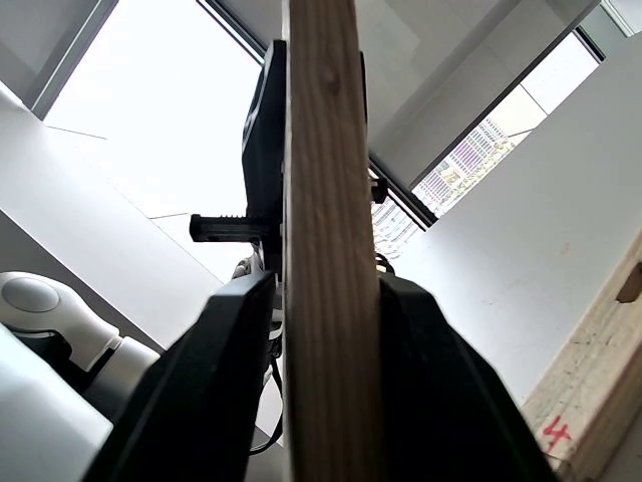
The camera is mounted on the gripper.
Which is farther away in this picture, the point at 586,435 or the point at 554,231?
Answer: The point at 554,231
I'd like to know which is nearer the camera: the point at 340,150 or the point at 608,460.
Answer: The point at 340,150
Along the viewing direction, how far away is the point at 380,332 in millimeters?
Answer: 80 mm
